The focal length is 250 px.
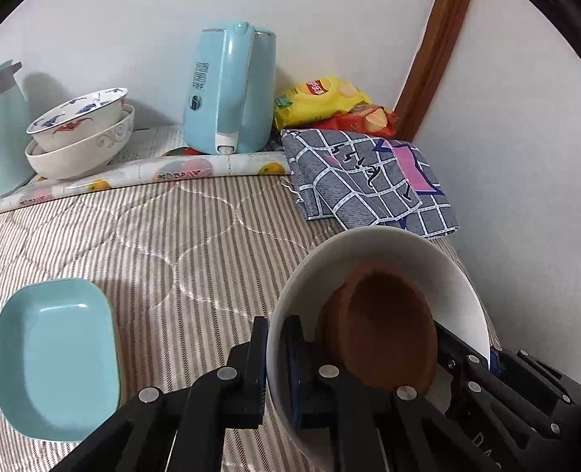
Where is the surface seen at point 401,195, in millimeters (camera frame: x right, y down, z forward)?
(168, -64, 355)

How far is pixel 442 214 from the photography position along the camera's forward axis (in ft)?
1.171

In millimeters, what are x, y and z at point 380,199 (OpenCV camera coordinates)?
(125, -53, 335)

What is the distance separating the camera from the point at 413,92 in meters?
0.489

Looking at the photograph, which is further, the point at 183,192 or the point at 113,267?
the point at 183,192

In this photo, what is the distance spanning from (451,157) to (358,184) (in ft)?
1.090

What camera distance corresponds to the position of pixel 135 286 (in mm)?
210

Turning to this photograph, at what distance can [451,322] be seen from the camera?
123mm

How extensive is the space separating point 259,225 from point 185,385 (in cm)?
19.3

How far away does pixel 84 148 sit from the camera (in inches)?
9.00

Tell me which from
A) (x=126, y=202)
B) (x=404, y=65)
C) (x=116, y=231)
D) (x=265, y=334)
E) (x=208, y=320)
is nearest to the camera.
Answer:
(x=265, y=334)

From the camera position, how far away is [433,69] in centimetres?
42.8

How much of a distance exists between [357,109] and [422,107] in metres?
0.254

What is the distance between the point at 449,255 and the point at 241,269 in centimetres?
32.4

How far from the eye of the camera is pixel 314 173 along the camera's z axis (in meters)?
0.298

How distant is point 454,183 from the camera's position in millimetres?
474

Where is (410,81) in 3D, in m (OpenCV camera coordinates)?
(0.296, -0.382, 0.483)

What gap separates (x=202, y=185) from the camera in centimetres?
32.1

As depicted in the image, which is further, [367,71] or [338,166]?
[367,71]

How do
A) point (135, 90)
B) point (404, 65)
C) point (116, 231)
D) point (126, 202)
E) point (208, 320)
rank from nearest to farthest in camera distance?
1. point (208, 320)
2. point (116, 231)
3. point (126, 202)
4. point (135, 90)
5. point (404, 65)

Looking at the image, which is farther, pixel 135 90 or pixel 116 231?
pixel 135 90

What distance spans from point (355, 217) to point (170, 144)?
1.064ft

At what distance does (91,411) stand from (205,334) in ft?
0.430
